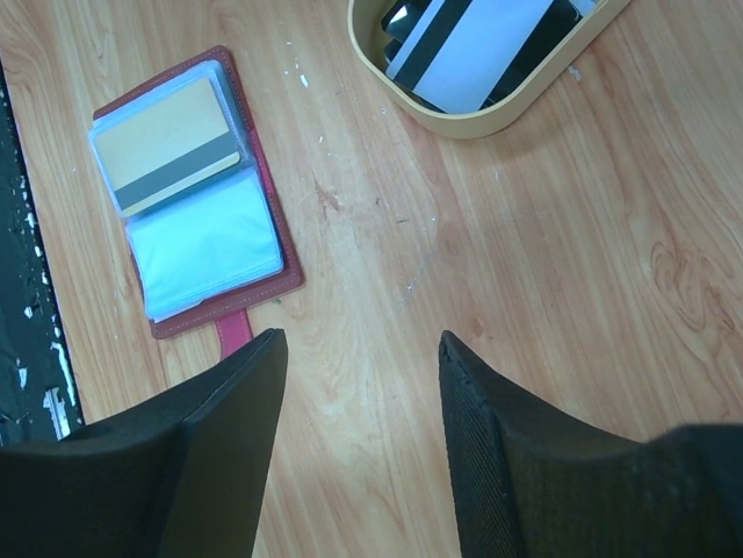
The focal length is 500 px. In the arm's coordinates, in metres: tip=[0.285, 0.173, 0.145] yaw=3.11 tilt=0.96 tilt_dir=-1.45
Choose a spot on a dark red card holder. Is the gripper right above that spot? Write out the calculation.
Dark red card holder: pixel (232, 301)
Spot straight below the gripper: (416, 330)
Gap right in the image ≈ -0.108 m
Gap up in the image ≈ 0.016 m
Image right, in the arm's axes = (cos(yaw), sin(yaw)) = (cos(3.11), sin(3.11)) = (-1.000, 0.032)
Image up, in the arm's axes = (-sin(yaw), cos(yaw)) = (-0.032, -1.000)
Move = gap right × image right + gap up × image up = -0.108 × (-1.000, 0.032) + 0.016 × (-0.032, -1.000) = (0.107, -0.019) m
New position = tip + move = (0.285, 0.173) + (0.107, -0.019) = (0.392, 0.154) m
Distance to move = √(0.107² + (-0.019)²) = 0.109 m
Lined up (within 0.02 m)? 0.109 ≥ 0.02, so no
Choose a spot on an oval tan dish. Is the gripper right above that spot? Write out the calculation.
Oval tan dish: pixel (473, 124)
Spot straight below the gripper: (416, 330)
Gap right in the image ≈ 0.033 m
Gap up in the image ≈ 0.100 m
Image right, in the arm's axes = (cos(yaw), sin(yaw)) = (cos(3.11), sin(3.11)) = (-1.000, 0.032)
Image up, in the arm's axes = (-sin(yaw), cos(yaw)) = (-0.032, -1.000)
Move = gap right × image right + gap up × image up = 0.033 × (-1.000, 0.032) + 0.100 × (-0.032, -1.000) = (-0.036, -0.099) m
New position = tip + move = (0.285, 0.173) + (-0.036, -0.099) = (0.249, 0.074) m
Distance to move = √((-0.036)² + (-0.099)²) = 0.105 m
Lined up (within 0.02 m)? 0.105 ≥ 0.02, so no
